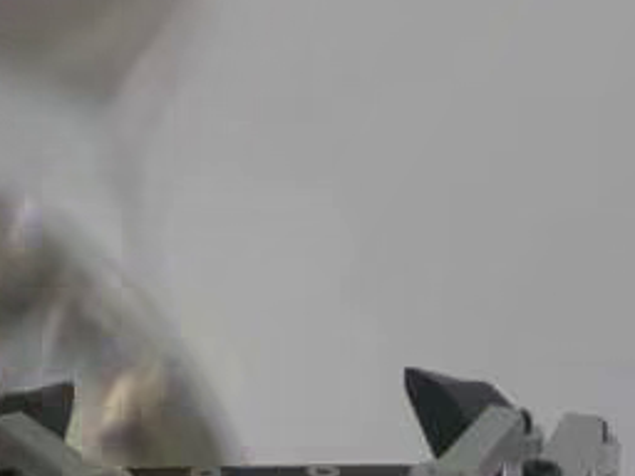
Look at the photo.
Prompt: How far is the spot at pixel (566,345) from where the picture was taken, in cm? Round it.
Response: It's about 51 cm away.

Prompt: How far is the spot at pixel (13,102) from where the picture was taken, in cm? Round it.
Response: It's about 76 cm away.

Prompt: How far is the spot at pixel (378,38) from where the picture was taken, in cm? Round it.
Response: It's about 66 cm away.

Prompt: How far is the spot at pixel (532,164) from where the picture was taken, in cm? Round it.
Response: It's about 55 cm away.

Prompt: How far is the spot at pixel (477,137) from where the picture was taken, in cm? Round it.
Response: It's about 58 cm away.

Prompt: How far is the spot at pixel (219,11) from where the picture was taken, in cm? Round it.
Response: It's about 80 cm away.

